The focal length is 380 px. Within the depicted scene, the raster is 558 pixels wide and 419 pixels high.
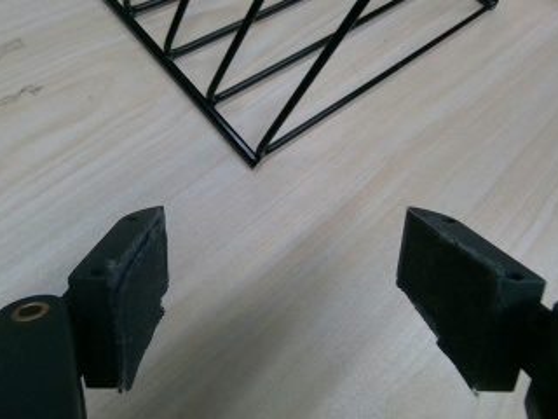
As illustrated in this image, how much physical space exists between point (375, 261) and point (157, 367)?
0.089m

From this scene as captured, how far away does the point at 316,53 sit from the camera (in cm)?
19.2

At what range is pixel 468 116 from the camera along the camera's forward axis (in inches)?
7.72

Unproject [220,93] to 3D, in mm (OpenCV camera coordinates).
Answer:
(-26, -51, 165)

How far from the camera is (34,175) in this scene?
0.439ft

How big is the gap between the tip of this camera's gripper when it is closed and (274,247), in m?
0.033

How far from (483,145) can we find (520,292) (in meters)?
0.140

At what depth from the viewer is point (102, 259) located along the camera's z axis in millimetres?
69

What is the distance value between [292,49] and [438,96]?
0.078 m

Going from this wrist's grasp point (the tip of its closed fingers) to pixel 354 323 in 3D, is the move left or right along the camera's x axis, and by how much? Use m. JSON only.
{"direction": "right", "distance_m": 0.026}

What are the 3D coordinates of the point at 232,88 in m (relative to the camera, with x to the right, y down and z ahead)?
(-0.021, -0.054, 0.168)

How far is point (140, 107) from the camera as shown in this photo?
15.6cm

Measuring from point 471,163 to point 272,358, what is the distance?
0.130 metres

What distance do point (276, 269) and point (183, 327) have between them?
0.039 m

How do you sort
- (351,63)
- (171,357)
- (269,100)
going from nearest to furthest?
(171,357) < (269,100) < (351,63)

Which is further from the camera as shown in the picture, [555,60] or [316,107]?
[555,60]

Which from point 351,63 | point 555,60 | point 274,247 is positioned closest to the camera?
point 274,247

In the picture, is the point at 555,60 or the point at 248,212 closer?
the point at 248,212

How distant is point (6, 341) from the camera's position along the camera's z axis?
5.5 centimetres

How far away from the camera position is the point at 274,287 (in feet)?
0.454

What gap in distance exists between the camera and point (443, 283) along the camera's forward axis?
0.283 ft

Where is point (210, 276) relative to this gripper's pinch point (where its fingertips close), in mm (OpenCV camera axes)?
(-27, 18, 21)

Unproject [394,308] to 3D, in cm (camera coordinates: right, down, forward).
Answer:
(4.3, 3.7, 14.6)

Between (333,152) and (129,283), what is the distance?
11.8cm

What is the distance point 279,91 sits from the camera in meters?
0.176

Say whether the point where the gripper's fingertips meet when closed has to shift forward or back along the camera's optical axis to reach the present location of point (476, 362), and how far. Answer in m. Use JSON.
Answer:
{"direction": "back", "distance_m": 0.037}

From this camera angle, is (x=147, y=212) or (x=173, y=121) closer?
(x=147, y=212)
